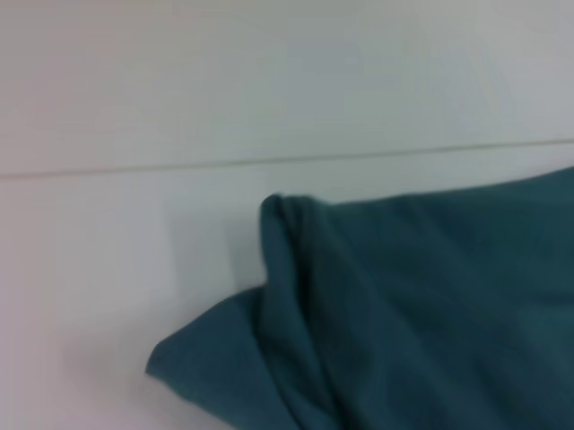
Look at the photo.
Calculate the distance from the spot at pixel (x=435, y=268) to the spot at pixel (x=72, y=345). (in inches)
7.1 inches

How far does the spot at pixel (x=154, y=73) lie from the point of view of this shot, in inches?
13.8 inches

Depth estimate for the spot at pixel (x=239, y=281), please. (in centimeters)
26.4 centimeters

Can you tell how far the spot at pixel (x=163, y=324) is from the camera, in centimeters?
24.1 centimeters

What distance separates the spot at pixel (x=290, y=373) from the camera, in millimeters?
239 millimeters

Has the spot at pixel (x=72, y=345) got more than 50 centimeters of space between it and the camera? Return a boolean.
false

